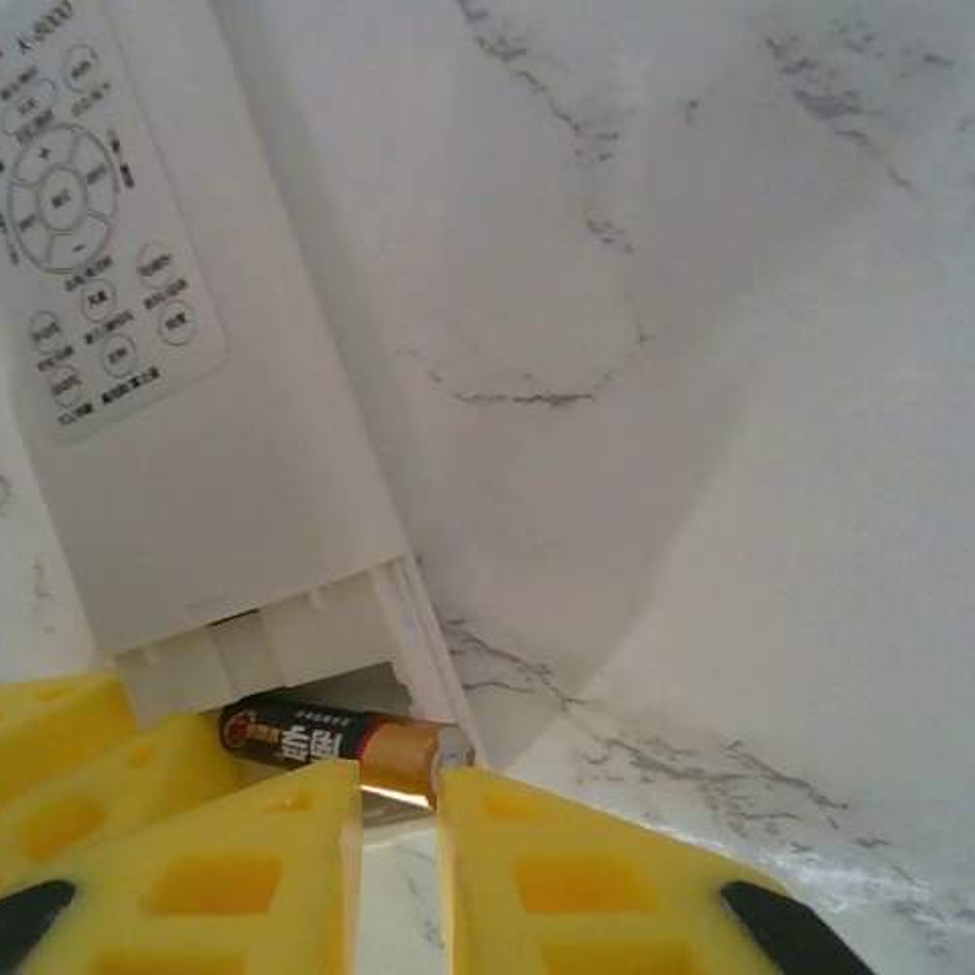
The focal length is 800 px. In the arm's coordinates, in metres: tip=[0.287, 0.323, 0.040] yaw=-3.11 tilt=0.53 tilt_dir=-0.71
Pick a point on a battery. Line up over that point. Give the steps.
Battery: at (403, 752)
Where the gripper would land: (417, 784)
Gap right in the image ~ -0.002 m
Gap up in the image ~ 0.003 m
Image right, in the arm's axes = (cos(yaw), sin(yaw)) = (cos(-3.11), sin(-3.11)) = (-1.000, -0.032)
Image up, in the arm's axes = (-sin(yaw), cos(yaw)) = (0.032, -1.000)
Move = gap right * image right + gap up * image up = -0.002 * (-1.000, -0.032) + 0.003 * (0.032, -1.000) = (0.002, -0.003) m
Target = tip + move = (0.287, 0.323) + (0.002, -0.003) = (0.289, 0.320) m
Length of the move = sqrt(0.002**2 + (-0.003)**2) = 0.004 m
Lined up already (within 0.02 m)? 0.004 < 0.02, so yes
